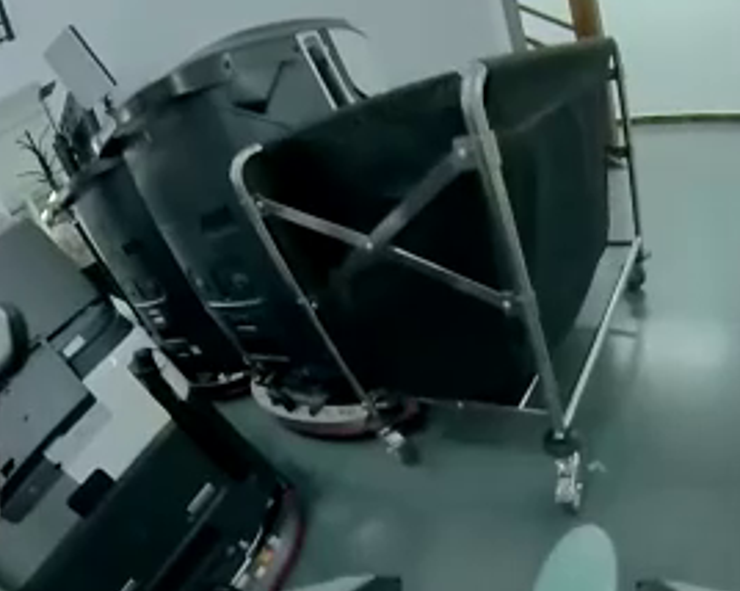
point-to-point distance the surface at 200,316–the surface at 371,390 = 84 centimetres
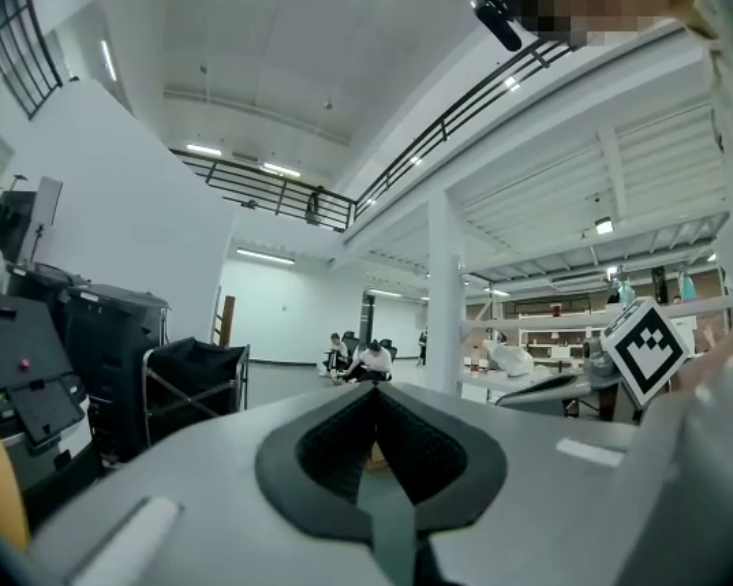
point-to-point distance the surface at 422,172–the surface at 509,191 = 105 centimetres
